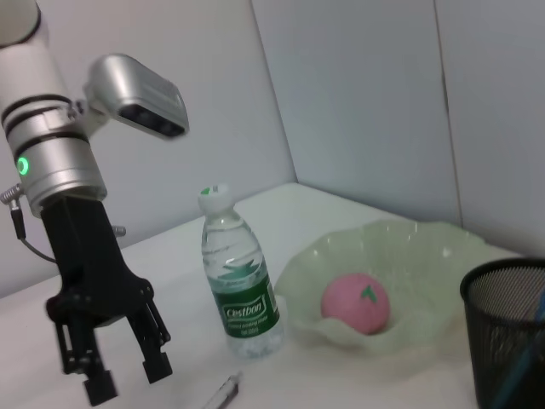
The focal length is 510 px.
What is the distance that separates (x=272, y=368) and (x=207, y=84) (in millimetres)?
580

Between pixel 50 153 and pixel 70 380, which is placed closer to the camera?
pixel 50 153

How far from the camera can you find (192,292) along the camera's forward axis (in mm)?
687

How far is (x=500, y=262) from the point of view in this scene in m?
0.390

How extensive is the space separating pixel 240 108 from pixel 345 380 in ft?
2.024

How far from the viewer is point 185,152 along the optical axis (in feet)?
3.074

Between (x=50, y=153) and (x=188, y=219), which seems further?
(x=188, y=219)

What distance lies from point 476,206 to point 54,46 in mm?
666

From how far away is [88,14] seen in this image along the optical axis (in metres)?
0.821

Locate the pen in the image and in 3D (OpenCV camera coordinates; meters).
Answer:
(224, 394), at (-0.049, 0.171, 0.471)

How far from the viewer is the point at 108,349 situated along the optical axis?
23.82 inches

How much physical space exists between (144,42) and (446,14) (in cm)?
50.2

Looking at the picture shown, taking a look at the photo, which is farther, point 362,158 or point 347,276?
point 362,158

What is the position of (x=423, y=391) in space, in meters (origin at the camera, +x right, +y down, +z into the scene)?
(0.120, 0.153, 0.429)

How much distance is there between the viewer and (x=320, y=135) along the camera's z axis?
89.3 centimetres

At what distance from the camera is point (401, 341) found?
0.460 metres

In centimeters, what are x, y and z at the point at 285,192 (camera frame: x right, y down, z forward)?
(1.4, -2.4, 98.0)

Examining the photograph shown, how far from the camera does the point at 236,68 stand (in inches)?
37.12
